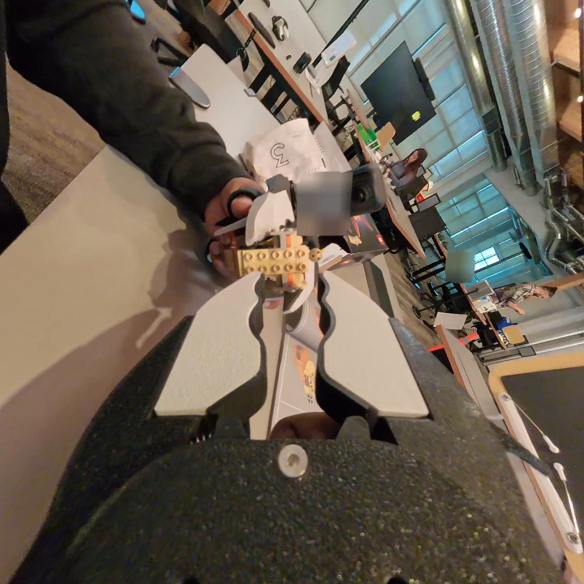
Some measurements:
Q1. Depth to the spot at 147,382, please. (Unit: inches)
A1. 2.7 in.

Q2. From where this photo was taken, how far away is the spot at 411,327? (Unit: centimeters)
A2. 364.2 cm.

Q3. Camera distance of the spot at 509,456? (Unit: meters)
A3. 1.333 m.

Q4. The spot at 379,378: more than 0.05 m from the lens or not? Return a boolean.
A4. True

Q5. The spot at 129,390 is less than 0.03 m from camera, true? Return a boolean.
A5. False

